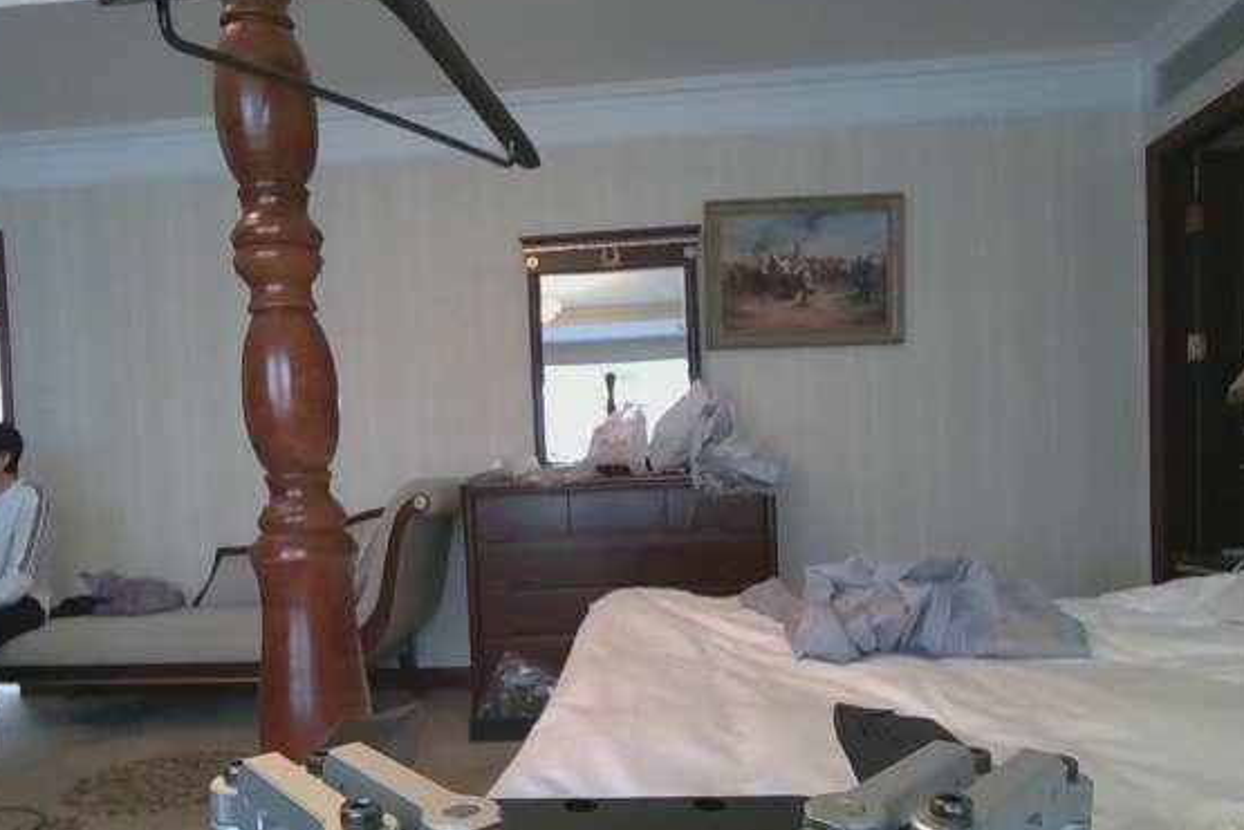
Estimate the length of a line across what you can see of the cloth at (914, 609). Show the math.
True size: about 45.3 cm
Edge pixels: (763, 613), (1057, 606)
Size in the image = sqrt((1057 - 763)^2 + (613 - 606)^2) = 294 px
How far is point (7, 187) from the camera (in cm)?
395.8
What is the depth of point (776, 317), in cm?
368.6
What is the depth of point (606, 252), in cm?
368.4
